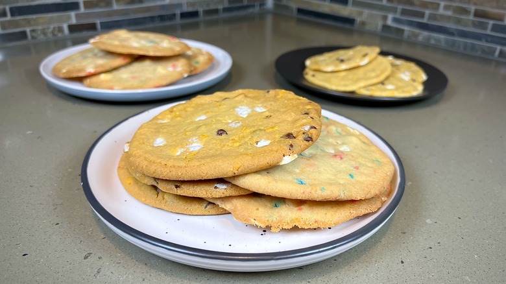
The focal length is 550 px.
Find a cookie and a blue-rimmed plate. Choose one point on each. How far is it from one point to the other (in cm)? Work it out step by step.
Cookie: pixel (225, 134), depth ≈ 38.1 cm
Blue-rimmed plate: pixel (218, 229), depth ≈ 35.8 cm
Offset in the image plane ≈ 6.3 cm
Depth offset = 38.1 - 35.8 = 2.3 cm
Total distance = √(offset in the image plane² + depth offset²) = √(6.3² + 2.3²) = 6.7 cm
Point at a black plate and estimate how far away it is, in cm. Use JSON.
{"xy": [298, 67], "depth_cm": 61.2}
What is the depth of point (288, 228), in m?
0.35
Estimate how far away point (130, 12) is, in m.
0.80
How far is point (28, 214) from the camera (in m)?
0.39
